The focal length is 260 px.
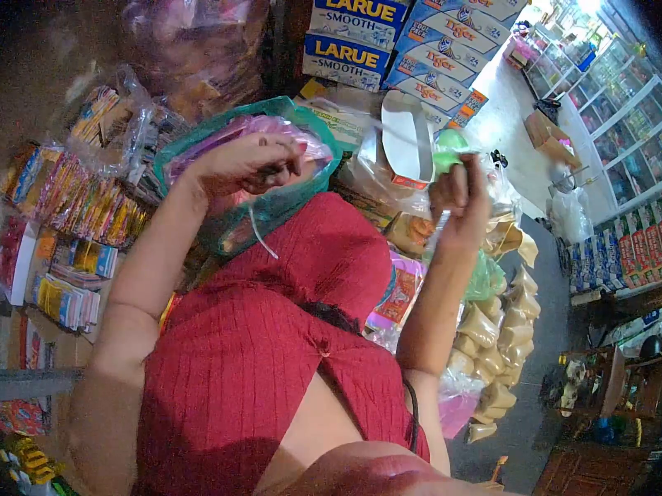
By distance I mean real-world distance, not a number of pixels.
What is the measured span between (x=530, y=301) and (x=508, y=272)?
243mm

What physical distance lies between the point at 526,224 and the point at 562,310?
0.657 m

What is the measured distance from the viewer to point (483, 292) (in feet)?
2.740

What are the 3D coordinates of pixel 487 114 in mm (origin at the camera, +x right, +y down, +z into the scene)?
(1330, -1144, 1652)

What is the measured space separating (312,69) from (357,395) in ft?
2.572

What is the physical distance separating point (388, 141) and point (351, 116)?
0.415 ft

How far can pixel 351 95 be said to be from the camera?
643 mm

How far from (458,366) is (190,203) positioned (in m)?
1.010

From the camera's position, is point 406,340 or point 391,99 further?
point 391,99

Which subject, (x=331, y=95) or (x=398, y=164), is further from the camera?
(x=331, y=95)

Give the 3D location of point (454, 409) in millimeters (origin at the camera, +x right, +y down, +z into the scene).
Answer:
(476, 613, 748)

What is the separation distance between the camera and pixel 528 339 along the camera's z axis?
756 mm

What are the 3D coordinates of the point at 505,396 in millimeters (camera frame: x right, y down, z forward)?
(750, 625, 761)

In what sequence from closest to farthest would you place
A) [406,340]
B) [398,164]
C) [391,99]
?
[406,340] → [398,164] → [391,99]

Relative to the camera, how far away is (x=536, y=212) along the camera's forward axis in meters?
1.494

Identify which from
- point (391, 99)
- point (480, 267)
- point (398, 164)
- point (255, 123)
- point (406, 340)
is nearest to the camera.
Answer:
point (406, 340)

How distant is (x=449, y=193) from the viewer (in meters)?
0.261

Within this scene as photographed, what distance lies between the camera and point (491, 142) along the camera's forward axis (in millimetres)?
1570

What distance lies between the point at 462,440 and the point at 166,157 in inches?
57.54

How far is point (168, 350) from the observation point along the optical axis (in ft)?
0.533

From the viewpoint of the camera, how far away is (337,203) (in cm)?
54.3

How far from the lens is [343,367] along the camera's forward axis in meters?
0.205
